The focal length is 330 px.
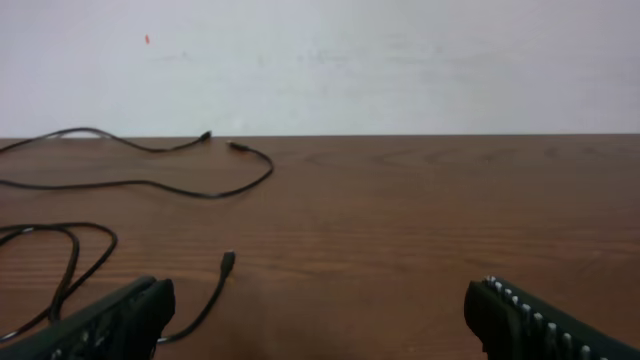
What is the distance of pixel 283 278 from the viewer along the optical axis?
0.319 meters

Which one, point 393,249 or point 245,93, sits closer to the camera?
point 393,249

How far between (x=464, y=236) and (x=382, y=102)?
1.025ft

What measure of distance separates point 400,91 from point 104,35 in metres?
0.500

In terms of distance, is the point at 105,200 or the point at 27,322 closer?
the point at 27,322

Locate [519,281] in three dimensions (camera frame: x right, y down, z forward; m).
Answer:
(0.200, 0.102, 0.326)

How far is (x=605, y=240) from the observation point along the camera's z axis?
15.17 inches

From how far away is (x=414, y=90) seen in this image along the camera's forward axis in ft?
1.974

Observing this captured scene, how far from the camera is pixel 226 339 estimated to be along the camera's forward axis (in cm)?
26.1

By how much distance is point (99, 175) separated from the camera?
0.473 meters

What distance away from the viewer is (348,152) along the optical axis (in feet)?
1.853

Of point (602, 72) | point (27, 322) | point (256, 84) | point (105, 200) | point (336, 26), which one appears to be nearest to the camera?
point (27, 322)

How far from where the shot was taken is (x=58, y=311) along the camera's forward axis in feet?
0.904

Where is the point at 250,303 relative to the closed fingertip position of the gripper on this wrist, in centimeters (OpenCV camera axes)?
(-6.4, 7.7, 19.7)

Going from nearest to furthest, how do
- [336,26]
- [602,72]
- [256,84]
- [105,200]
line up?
1. [105,200]
2. [336,26]
3. [256,84]
4. [602,72]

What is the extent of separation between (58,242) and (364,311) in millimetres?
333

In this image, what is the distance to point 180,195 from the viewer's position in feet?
1.427

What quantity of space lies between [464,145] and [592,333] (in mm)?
597

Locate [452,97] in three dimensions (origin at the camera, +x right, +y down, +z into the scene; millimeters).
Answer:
(248, -158, 617)

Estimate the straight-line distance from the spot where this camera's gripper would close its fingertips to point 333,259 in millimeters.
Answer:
253

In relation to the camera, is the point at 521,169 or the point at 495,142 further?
the point at 495,142

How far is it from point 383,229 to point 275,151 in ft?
0.830

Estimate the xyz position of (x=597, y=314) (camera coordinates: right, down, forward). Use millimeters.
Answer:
(253, 123, 296)

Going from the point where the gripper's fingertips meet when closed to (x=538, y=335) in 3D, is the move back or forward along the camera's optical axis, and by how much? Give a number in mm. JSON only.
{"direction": "back", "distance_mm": 30}

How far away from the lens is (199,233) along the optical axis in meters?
0.372

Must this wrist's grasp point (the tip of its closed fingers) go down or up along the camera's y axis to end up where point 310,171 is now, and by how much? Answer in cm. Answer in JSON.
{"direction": "up", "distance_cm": 4.7}

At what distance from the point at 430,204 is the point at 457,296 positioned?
0.506ft
